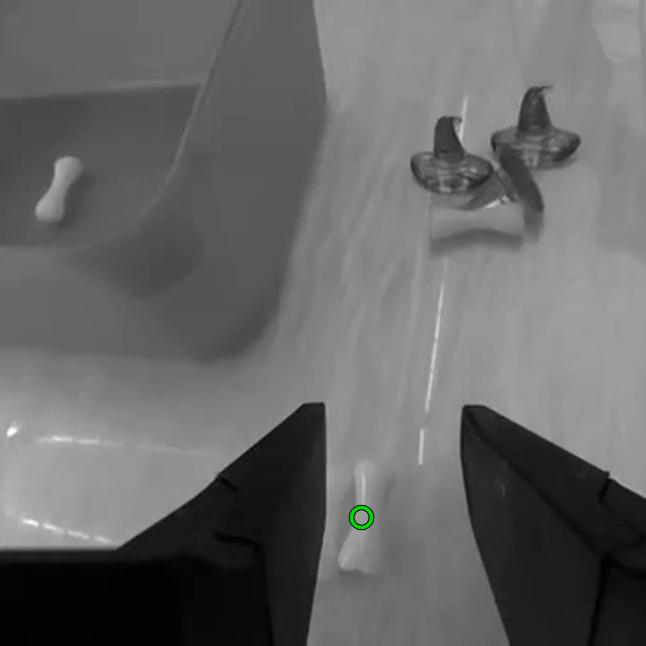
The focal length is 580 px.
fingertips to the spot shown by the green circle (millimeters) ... 35
